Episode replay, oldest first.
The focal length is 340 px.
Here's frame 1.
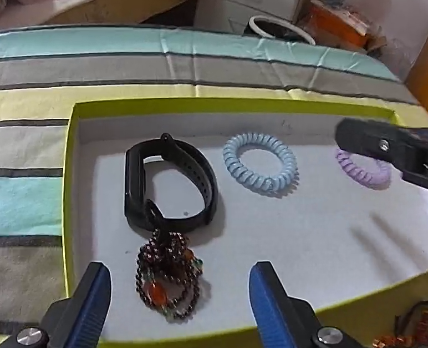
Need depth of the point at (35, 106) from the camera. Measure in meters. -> 0.236 metres.
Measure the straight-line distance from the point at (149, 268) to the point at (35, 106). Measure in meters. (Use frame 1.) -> 0.167 metres.
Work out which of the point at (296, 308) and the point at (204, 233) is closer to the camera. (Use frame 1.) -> The point at (296, 308).
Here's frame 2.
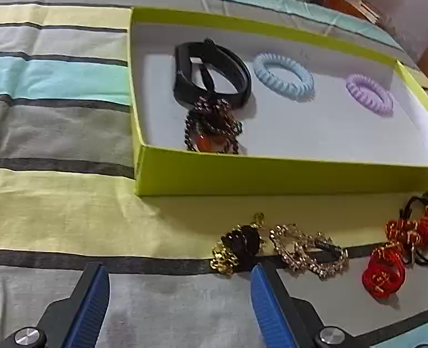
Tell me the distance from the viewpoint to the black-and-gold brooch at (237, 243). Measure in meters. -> 0.151 metres.
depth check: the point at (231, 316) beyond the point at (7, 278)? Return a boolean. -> True
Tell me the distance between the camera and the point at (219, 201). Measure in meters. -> 0.176 metres.
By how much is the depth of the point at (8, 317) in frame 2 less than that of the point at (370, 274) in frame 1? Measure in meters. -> 0.088 metres.
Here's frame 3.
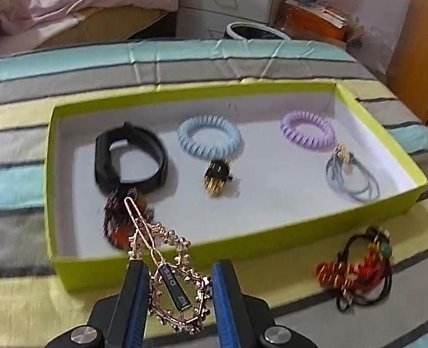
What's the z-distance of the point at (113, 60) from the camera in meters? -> 0.375 metres.
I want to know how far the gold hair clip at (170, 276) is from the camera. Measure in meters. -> 0.125 metres.
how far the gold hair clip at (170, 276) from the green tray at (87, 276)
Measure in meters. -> 0.069 metres.
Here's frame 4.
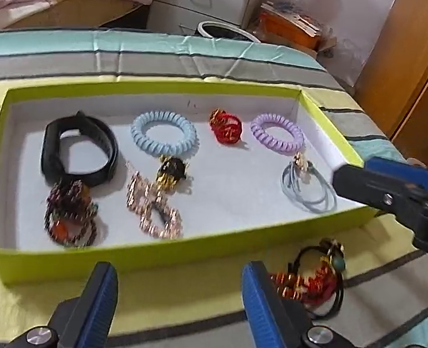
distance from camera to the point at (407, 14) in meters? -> 1.098 metres.
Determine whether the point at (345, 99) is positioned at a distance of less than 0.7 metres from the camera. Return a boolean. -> True
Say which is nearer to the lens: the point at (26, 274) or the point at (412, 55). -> The point at (26, 274).
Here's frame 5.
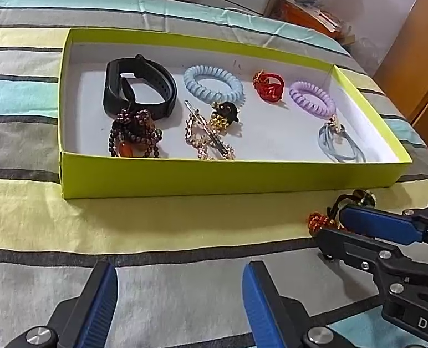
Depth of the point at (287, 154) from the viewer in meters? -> 0.261 metres.
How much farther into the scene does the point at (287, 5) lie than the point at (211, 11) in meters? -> 0.936 metres.
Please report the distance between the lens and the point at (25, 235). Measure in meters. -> 0.150 metres.
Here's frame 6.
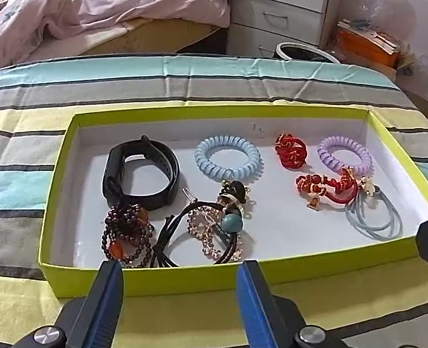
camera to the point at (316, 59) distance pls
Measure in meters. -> 1.187 metres.
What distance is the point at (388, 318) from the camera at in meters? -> 0.185 metres.
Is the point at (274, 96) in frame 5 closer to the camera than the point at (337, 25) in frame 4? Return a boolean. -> True
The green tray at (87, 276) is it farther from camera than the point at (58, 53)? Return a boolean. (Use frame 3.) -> False
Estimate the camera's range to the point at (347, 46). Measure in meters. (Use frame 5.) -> 1.578 metres.
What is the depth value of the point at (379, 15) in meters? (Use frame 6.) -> 1.344 metres.
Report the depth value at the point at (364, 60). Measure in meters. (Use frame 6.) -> 1.339 metres.
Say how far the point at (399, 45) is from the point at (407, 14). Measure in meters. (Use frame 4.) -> 0.156 metres.
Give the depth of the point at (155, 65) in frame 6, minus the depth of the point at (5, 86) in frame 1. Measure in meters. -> 0.155 metres.
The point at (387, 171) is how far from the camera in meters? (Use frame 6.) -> 0.287 metres.
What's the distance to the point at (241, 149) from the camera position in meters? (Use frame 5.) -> 0.246 metres.
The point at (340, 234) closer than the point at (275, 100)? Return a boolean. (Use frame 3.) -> True
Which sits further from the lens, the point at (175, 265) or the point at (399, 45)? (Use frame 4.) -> The point at (399, 45).
